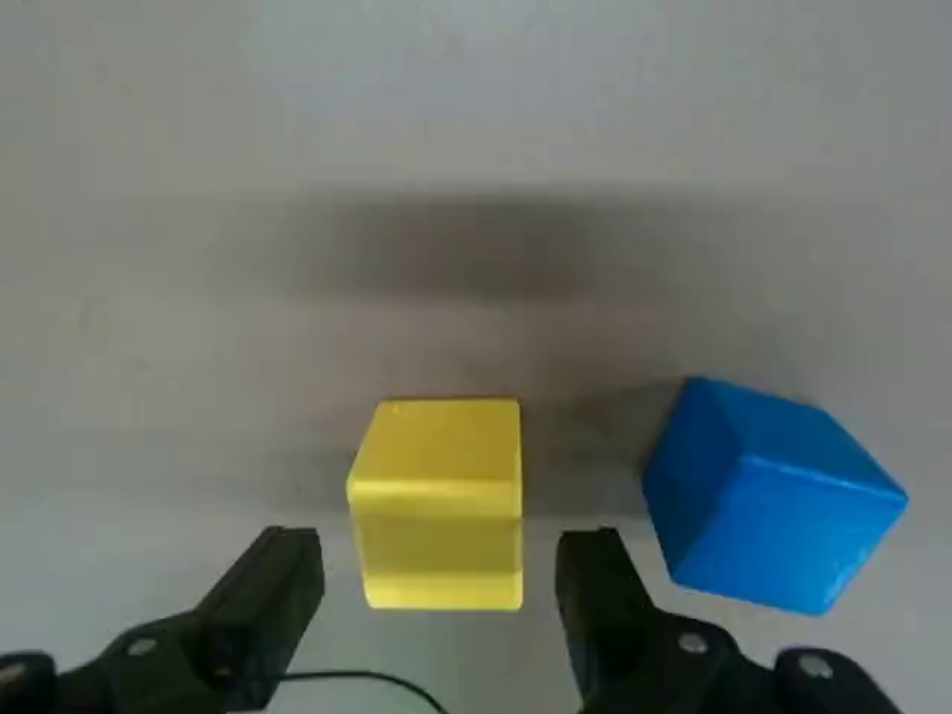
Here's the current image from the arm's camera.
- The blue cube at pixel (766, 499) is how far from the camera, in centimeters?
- approximately 15.3 centimeters
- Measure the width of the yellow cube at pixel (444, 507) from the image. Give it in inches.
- approximately 1.9 inches
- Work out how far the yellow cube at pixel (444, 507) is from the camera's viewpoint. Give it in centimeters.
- approximately 15.6 centimeters
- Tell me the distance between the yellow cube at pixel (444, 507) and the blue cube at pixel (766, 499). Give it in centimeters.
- approximately 8.6 centimeters
